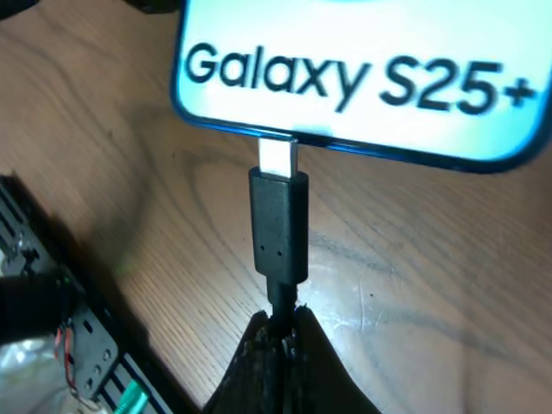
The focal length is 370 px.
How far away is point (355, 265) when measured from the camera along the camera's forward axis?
275mm

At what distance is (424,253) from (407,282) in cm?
2.3

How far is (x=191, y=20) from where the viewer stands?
7.7 cm

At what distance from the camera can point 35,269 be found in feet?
1.295

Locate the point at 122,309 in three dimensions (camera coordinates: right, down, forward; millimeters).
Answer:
(-154, 104, 373)

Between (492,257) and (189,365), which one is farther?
(189,365)

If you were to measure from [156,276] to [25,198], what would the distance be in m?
0.230

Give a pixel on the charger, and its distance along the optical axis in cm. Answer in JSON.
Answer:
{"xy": [278, 224], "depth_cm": 8.1}

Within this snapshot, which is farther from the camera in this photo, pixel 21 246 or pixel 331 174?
pixel 21 246

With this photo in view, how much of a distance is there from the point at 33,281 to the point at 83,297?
0.048 metres

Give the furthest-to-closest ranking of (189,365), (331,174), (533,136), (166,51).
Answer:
1. (166,51)
2. (189,365)
3. (331,174)
4. (533,136)

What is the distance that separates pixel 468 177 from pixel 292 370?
0.742 ft

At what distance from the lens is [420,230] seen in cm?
25.8

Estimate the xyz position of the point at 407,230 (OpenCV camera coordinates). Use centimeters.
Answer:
(9.2, 1.6, 26.1)

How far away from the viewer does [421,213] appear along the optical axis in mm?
258

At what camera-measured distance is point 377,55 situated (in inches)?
2.46

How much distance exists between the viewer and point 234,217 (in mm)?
325

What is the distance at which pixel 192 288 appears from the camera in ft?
1.107
